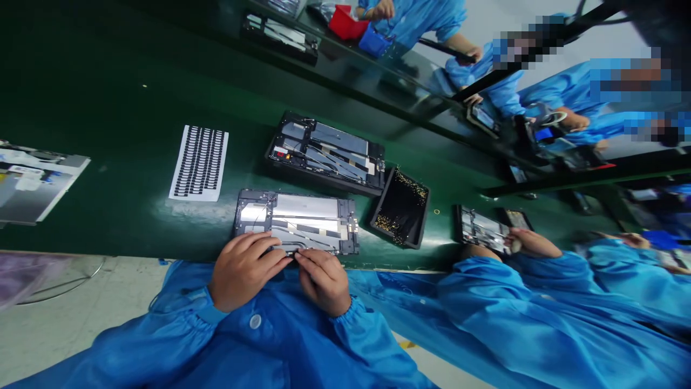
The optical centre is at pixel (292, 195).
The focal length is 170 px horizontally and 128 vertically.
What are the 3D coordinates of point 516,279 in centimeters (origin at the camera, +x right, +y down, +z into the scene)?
(44.3, 22.1, 33.7)

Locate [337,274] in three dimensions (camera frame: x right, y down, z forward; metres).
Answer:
(0.066, 0.160, 0.261)

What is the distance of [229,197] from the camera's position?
1.035 feet

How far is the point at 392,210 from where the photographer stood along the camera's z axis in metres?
0.428

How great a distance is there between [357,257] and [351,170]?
0.796ft

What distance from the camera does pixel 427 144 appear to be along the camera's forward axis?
2.358ft

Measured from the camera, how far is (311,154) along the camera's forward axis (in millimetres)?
310

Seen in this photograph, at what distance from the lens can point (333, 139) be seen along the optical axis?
0.342 meters

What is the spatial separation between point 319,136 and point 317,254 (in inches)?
11.23

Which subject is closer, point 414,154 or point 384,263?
point 384,263

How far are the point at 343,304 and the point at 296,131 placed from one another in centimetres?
39.6

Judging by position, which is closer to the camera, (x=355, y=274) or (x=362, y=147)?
(x=362, y=147)

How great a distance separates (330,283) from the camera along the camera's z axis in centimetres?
25.2

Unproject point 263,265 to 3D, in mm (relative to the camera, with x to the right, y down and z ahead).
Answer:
(-41, 124, 227)

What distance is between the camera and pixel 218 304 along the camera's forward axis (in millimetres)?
213

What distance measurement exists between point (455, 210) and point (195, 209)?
2.383 ft

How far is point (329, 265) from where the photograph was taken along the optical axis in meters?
0.264

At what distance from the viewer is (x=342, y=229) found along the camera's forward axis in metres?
0.346

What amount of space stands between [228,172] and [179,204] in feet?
0.370

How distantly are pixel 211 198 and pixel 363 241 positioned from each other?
342mm

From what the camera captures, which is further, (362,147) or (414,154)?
(414,154)
